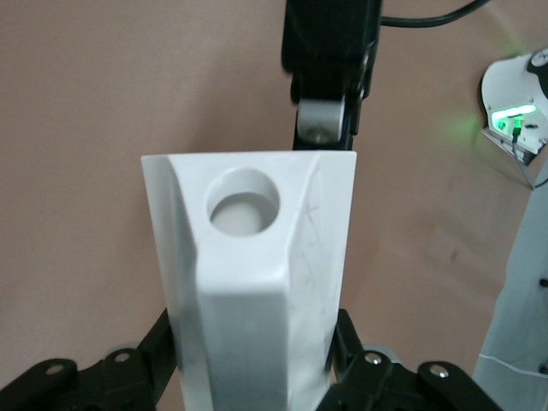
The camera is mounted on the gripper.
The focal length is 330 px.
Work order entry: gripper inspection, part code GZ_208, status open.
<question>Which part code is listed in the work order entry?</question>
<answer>The part code listed is GZ_208.</answer>
<question>Which has more distance from the camera: pixel (41, 223) or the point @ (257, 283)?</question>
<answer>pixel (41, 223)</answer>
<question>what depth is pixel (140, 205) at
Report lengths in millimeters.</question>
<answer>485</answer>
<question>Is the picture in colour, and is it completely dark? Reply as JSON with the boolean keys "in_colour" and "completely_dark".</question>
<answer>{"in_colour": true, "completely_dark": false}</answer>
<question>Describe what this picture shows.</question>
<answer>A smooth white piece with a round hole sits between black mechanical parts above a plain brownish surface, with a white device showing a green light off to the right.</answer>
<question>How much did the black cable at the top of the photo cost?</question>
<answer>Can't tell from the photo.</answer>
